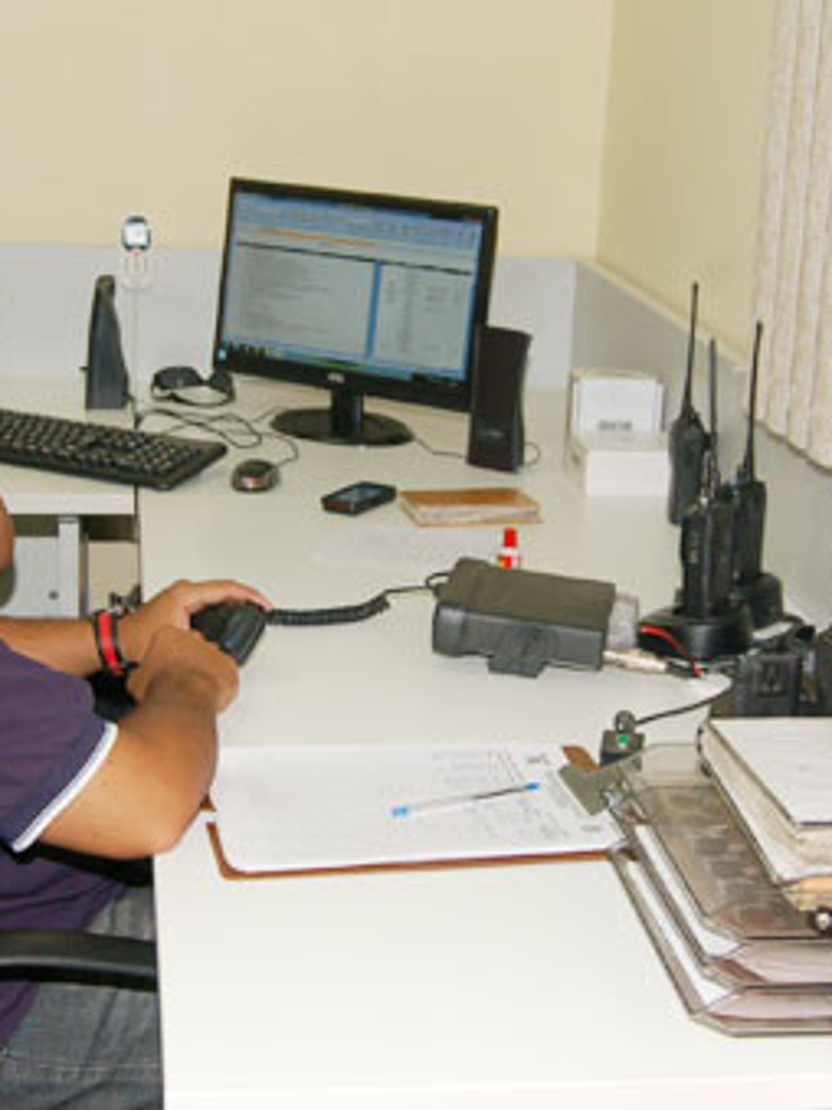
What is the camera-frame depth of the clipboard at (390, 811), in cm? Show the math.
Edges: (213, 840), (613, 816)
Real size across the line of sight ≈ 33.2 cm
Size in the image = √((613 − 213)² + (840 − 816)²) = 401 px
Focal length ≈ 1740 px
Depth = focal length × real size ÷ size in the image = 1740 × 33.2 ÷ 401 = 144.1 cm
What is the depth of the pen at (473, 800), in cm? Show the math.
Edges: (391, 813), (540, 786)
Real size across the line of sight ≈ 13.4 cm
Size in the image = √((540 − 391)² + (813 − 786)²) = 151 px
Depth = focal length × real size ÷ size in the image = 1740 × 13.4 ÷ 151 = 154.4 cm
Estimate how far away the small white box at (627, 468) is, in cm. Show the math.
Edges: (572, 455), (669, 455)
Real size across the line of sight ≈ 14.2 cm
Size in the image = 669 − 572 = 97 px
Depth = focal length × real size ÷ size in the image = 1740 × 14.2 ÷ 97 = 254.7 cm
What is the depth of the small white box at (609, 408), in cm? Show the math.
Edges: (567, 403), (664, 403)
Real size across the line of sight ≈ 14.5 cm
Size in the image = 664 − 567 = 97 px
Depth = focal length × real size ÷ size in the image = 1740 × 14.5 ÷ 97 = 260.1 cm
